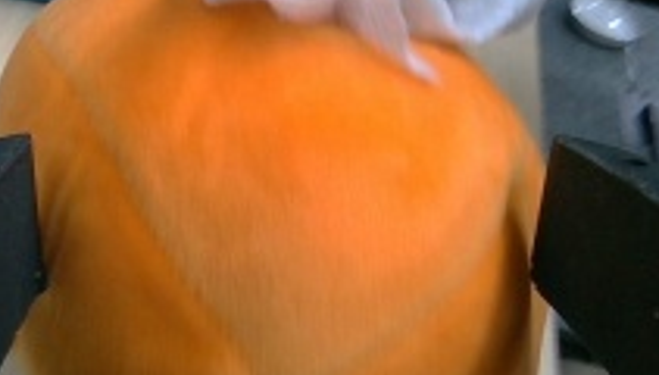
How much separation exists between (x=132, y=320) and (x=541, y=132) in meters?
0.236

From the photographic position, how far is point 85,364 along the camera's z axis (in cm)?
8.8

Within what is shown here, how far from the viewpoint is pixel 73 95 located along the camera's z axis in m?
0.097

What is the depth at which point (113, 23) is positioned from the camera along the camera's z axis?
0.109m

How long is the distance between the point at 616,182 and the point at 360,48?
0.135ft

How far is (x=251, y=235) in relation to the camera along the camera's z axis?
0.095 m

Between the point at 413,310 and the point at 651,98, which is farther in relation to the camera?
the point at 651,98

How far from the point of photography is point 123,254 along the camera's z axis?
0.099 meters

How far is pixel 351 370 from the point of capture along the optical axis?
0.096 meters

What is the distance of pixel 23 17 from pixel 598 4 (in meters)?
1.599

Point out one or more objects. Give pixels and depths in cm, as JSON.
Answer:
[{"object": "orange ball", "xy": [270, 270], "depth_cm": 9.5}]

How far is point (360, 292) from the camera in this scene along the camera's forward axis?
9.7 centimetres

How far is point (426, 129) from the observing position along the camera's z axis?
0.108 m

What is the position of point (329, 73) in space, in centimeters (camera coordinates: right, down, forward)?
(0.0, -1.7, 10.3)

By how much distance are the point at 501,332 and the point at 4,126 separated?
8.1 cm

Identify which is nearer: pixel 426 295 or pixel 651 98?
pixel 426 295

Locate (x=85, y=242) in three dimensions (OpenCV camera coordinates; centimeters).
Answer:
(-3.2, 0.7, 8.7)
